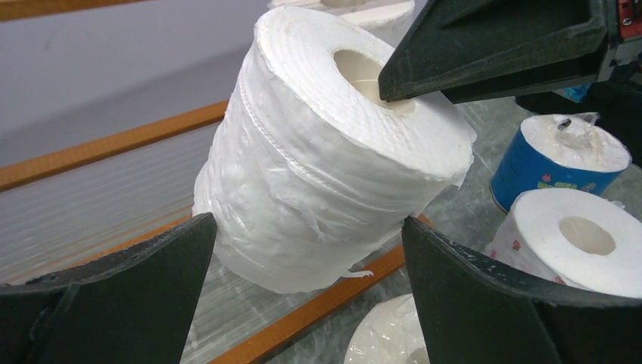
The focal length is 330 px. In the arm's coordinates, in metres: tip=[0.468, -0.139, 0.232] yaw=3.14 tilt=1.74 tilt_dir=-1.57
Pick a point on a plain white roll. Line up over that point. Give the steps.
Plain white roll: pixel (333, 162)
Spot straight below the gripper: (306, 222)
Error right in the picture: about 0.011 m
Error up in the picture: about -0.019 m, after correcting for the viewing angle (in raw pixels, the point is above the landing spot)
Picture right, in the arm's axes = (cos(yaw), sin(yaw)) = (cos(3.14), sin(3.14)) = (-1.000, 0.002)
Picture up, in the arm's axes = (-sin(yaw), cos(yaw)) = (-0.002, -1.000)
Move = error right * picture right + error up * picture up = 0.011 * (-1.000, 0.002) + (-0.019) * (-0.002, -1.000) = (-0.011, 0.019) m
Goal = tip + move = (0.468, -0.139) + (-0.011, 0.019) = (0.457, -0.120) m
Distance to move = sqrt((-0.011)^2 + 0.019^2) = 0.022 m
Already lined up (within 0.02 m)? 0.022 >= 0.02, so no
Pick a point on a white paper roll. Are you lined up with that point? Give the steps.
White paper roll: pixel (567, 238)
Spot straight below the gripper: (306, 222)
Error right in the picture: about 0.209 m
Error up in the picture: about 0.072 m, after correcting for the viewing angle (in raw pixels, the point is below the landing spot)
Picture right, in the arm's axes = (cos(yaw), sin(yaw)) = (cos(3.14), sin(3.14)) = (-1.000, 0.002)
Picture up, in the arm's axes = (-sin(yaw), cos(yaw)) = (-0.002, -1.000)
Move = error right * picture right + error up * picture up = 0.209 * (-1.000, 0.002) + 0.072 * (-0.002, -1.000) = (-0.209, -0.072) m
Goal = tip + move = (0.468, -0.139) + (-0.209, -0.072) = (0.259, -0.211) m
Distance to move = sqrt((-0.209)^2 + (-0.072)^2) = 0.221 m
Lined up (within 0.02 m)? 0.221 >= 0.02, so no
